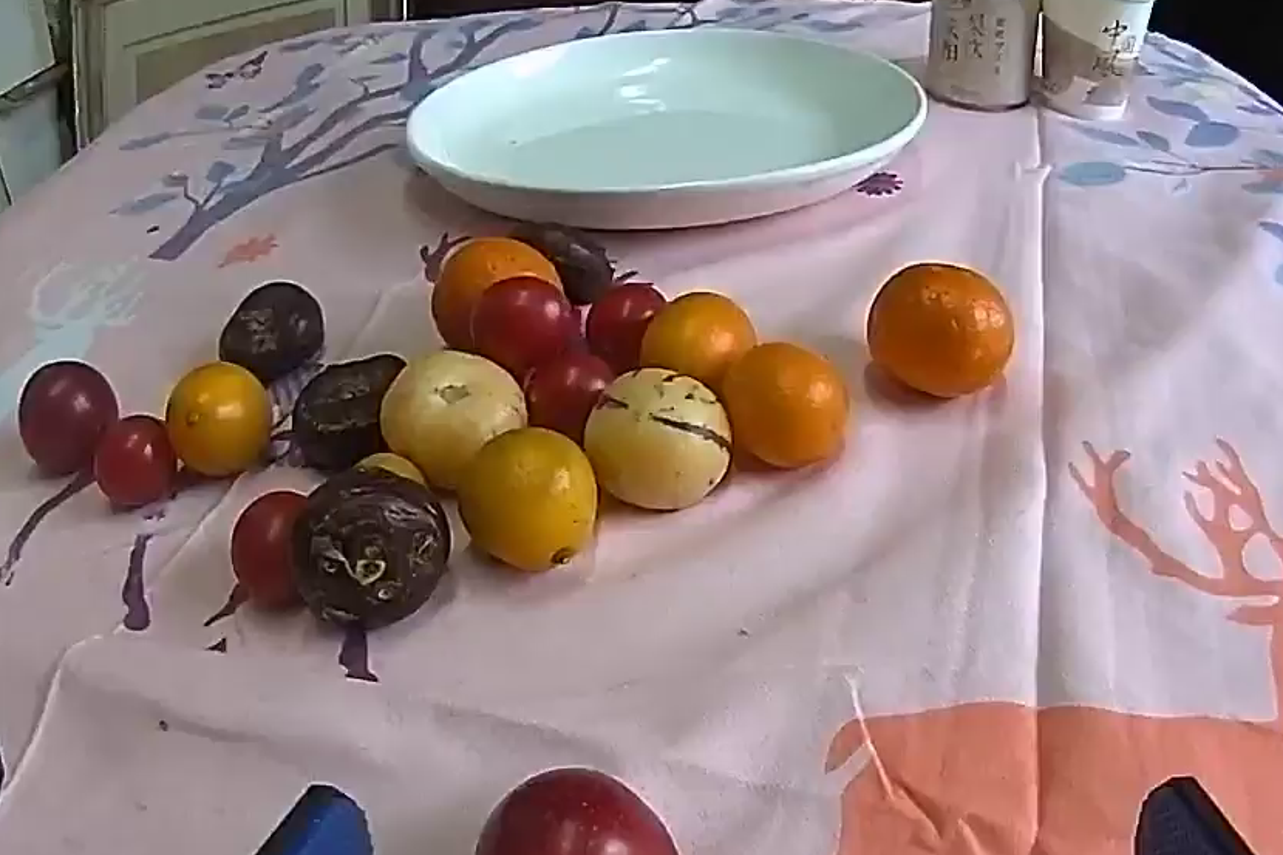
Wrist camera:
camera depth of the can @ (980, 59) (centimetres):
49.0
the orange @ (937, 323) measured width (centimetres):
4.5
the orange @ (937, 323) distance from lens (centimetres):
28.1
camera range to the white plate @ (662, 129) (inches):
18.4
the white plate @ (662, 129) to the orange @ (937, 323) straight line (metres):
0.257
